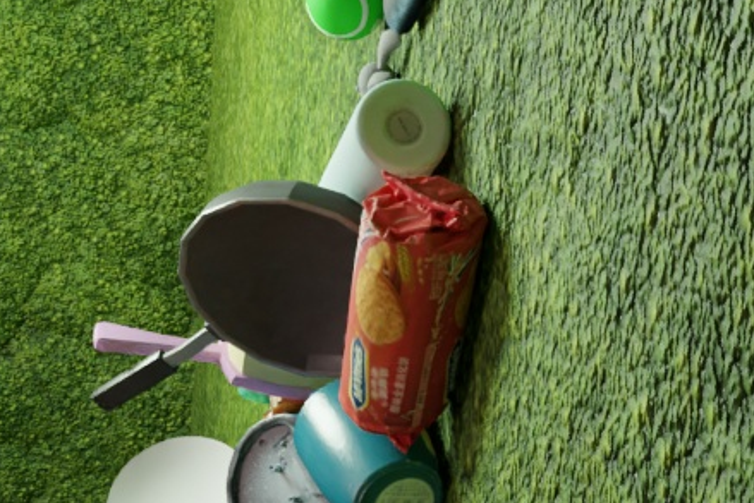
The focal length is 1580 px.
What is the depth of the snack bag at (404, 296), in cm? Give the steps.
Endpoints: (435, 175), (381, 435)
Physical size ≈ 16.3 cm
Apparent size = √((435 − 381)² + (435 − 175)²) = 266 px
Distance from the camera = focal length × physical size ÷ apparent size = 1580 × 16.3 ÷ 266 = 96.8 cm
